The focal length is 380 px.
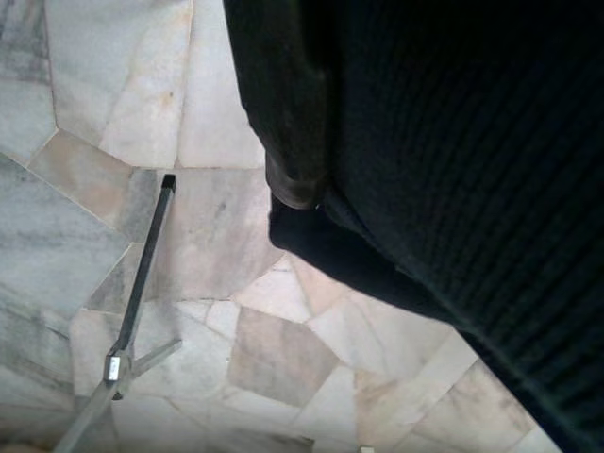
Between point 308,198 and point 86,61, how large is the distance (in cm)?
76.7

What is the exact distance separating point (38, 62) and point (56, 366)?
0.69 metres

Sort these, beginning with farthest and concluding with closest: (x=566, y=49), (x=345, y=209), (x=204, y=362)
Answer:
(x=204, y=362) > (x=345, y=209) > (x=566, y=49)

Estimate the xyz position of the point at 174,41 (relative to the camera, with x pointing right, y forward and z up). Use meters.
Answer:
(-0.229, 0.664, 0.337)

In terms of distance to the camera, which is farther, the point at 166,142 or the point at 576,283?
the point at 166,142

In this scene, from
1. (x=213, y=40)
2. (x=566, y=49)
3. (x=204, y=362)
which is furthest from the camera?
(x=204, y=362)

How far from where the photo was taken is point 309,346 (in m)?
0.91

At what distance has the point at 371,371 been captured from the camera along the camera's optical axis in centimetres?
94.3

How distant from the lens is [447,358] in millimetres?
934

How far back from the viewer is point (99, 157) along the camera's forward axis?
735 mm

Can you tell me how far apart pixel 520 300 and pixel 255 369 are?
93.7 cm

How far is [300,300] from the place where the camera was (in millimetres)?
863

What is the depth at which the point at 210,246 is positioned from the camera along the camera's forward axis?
808 millimetres

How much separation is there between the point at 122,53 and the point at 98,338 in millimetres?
635

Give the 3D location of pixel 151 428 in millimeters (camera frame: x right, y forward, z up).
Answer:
(-399, 978, -525)

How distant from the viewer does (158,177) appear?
2.474 ft

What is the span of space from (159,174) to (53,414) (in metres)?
0.72

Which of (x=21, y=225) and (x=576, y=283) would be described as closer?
(x=576, y=283)

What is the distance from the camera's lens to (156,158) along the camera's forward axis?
29.09 inches

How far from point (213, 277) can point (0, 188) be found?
46.4 centimetres

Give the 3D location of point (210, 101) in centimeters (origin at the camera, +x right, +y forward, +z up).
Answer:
(-17.2, 70.2, 24.3)

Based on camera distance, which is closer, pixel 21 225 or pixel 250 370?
pixel 21 225

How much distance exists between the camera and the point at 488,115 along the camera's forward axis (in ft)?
0.19
